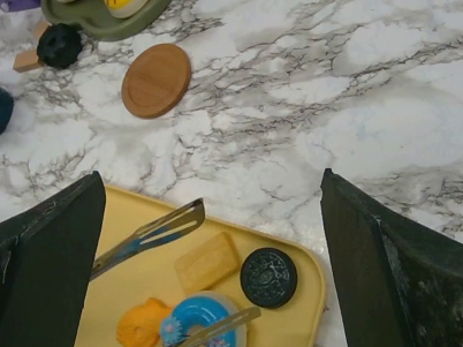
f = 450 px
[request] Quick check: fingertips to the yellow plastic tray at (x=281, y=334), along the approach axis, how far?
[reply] 19 millimeters
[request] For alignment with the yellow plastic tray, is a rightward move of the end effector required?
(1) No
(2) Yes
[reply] 2
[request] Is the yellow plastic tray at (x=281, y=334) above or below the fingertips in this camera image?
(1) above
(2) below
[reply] 2
